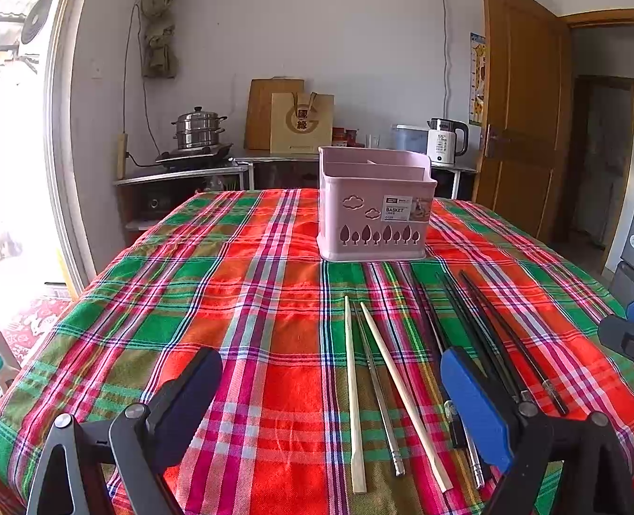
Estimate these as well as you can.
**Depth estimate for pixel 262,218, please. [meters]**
0.517

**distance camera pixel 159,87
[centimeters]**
138.5

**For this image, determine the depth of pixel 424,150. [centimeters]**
143.1

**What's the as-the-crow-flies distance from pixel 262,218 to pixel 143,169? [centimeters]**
127.3

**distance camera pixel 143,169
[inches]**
53.0

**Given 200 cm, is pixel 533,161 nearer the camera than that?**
yes

